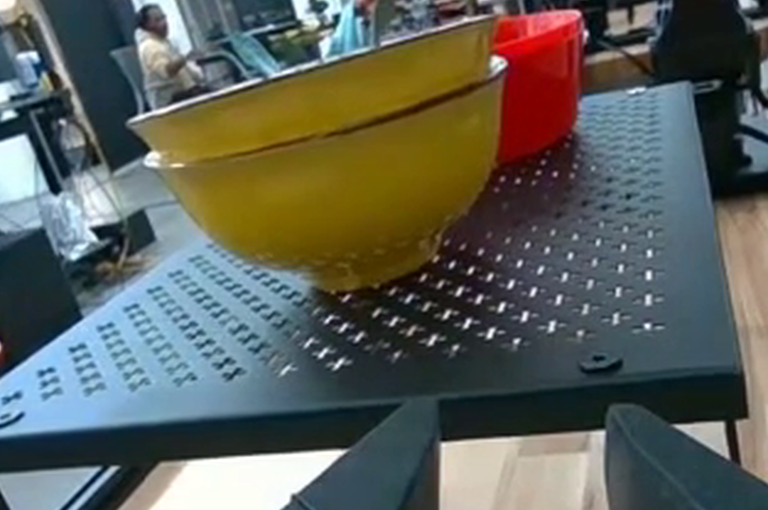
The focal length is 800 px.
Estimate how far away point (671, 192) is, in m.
0.28
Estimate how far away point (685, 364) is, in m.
0.17
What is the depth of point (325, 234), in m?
0.24
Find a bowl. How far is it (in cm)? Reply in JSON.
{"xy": [330, 209], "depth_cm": 23.0}
